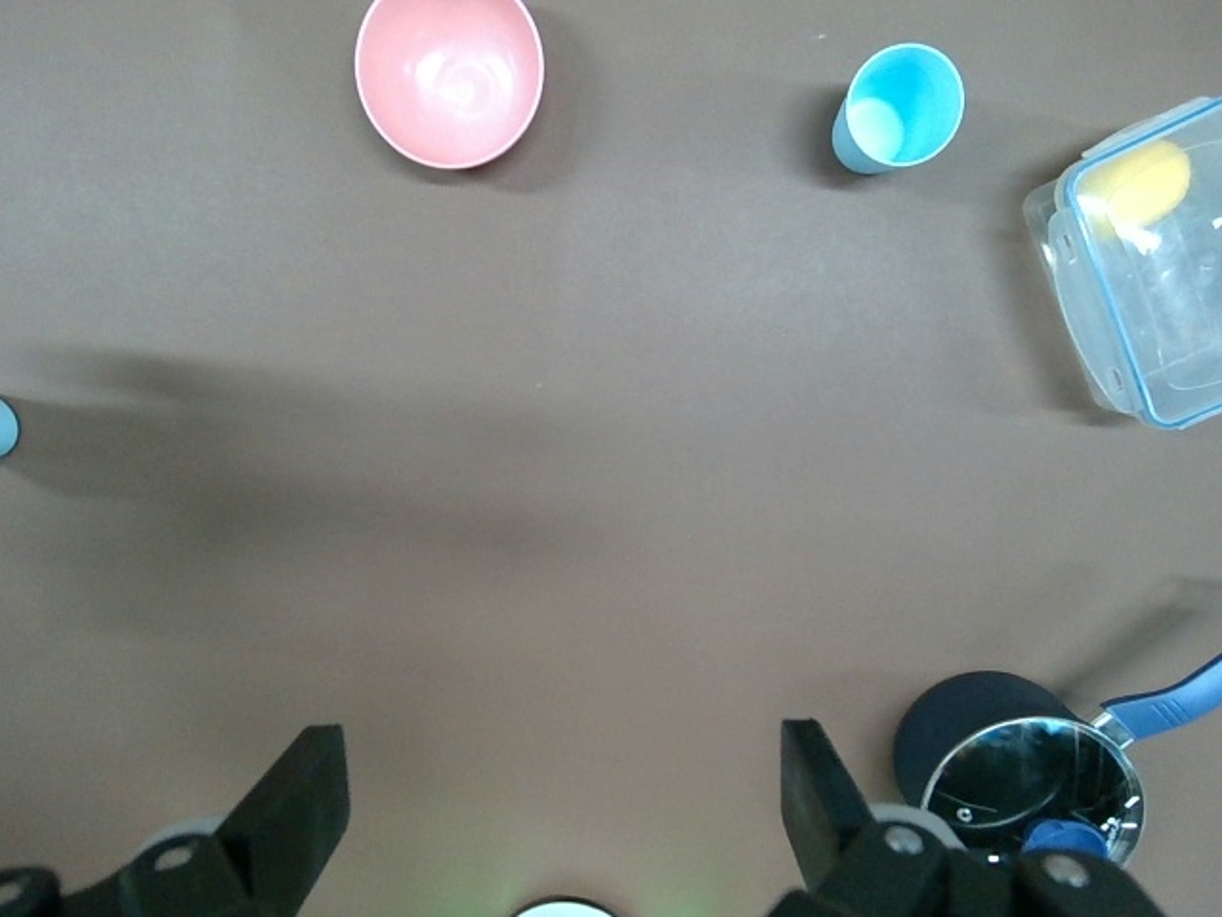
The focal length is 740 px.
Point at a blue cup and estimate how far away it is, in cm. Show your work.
Location: (902, 113)
Edges: (898, 44), (898, 167)
Span in pixels = 167 - 44 = 123 px
True span: about 8.4 cm
Distance = focal length * true span / span in pixels = 740 * 8.4 / 123 = 50.5 cm
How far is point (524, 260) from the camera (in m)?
0.590
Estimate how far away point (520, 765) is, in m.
0.675
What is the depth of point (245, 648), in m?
0.666
